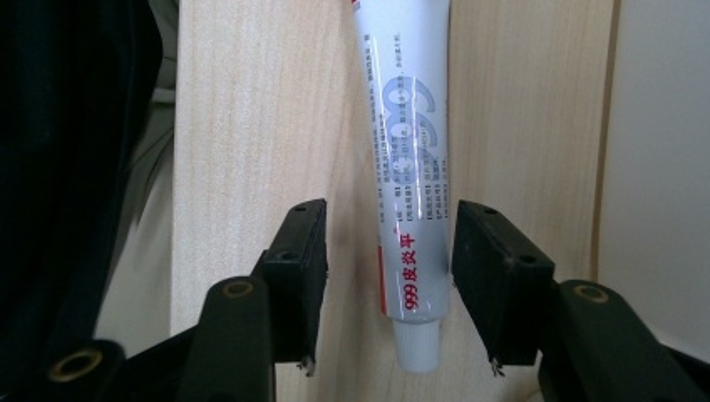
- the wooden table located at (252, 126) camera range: 4.9 inches
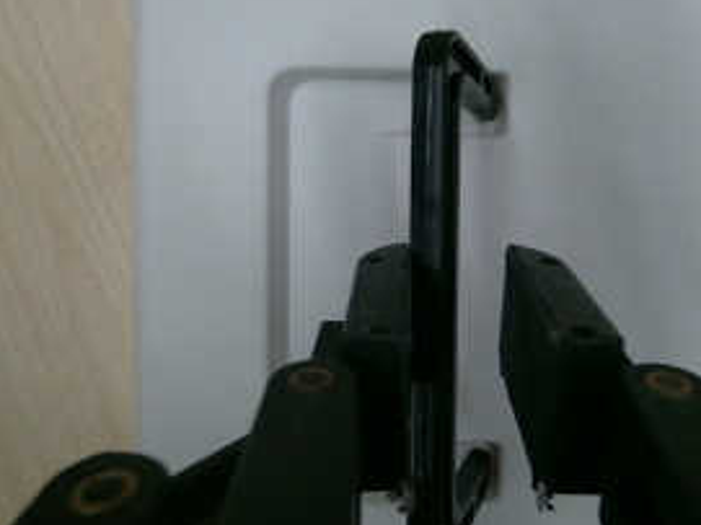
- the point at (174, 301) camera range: 5.8 inches
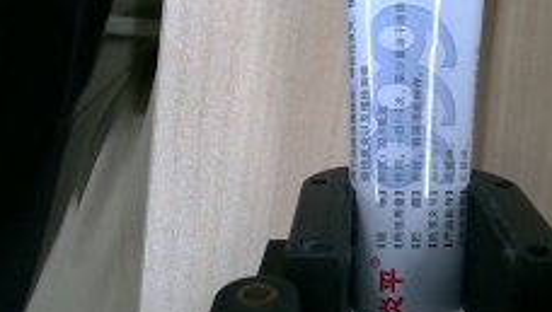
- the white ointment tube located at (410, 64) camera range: 3.3 inches
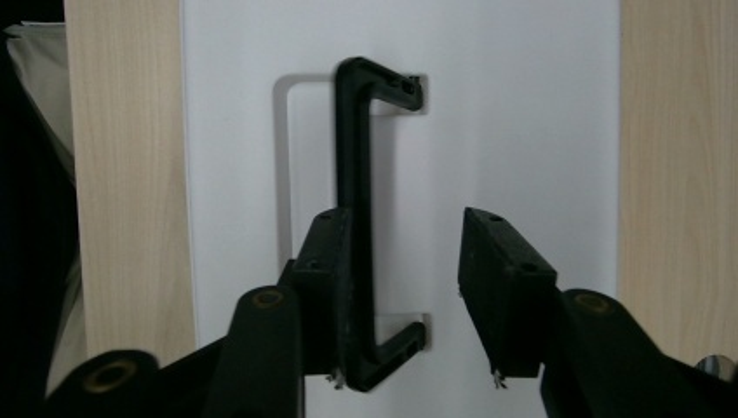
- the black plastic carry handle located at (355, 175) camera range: 5.2 inches
